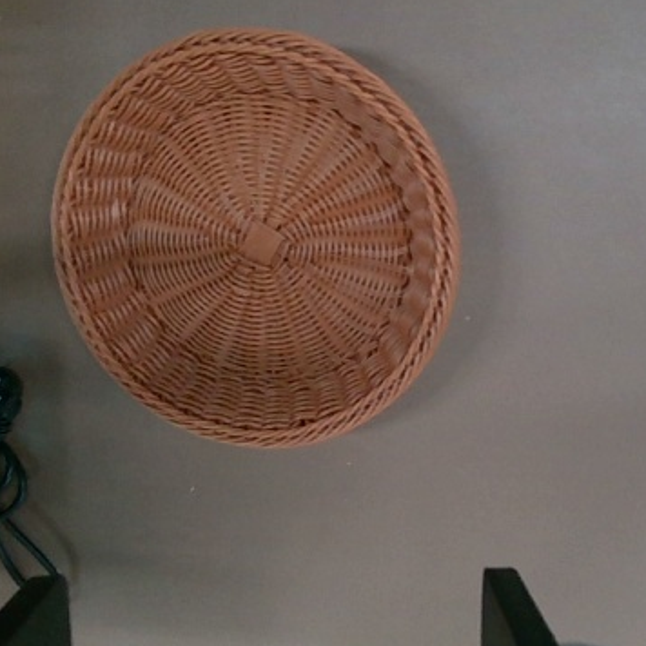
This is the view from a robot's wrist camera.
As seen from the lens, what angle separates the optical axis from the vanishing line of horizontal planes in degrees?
72 deg
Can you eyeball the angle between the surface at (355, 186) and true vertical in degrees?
89 deg
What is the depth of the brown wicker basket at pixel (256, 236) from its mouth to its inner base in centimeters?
4.4 centimetres
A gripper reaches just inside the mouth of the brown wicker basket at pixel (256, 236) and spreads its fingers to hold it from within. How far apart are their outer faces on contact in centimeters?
27.5 centimetres
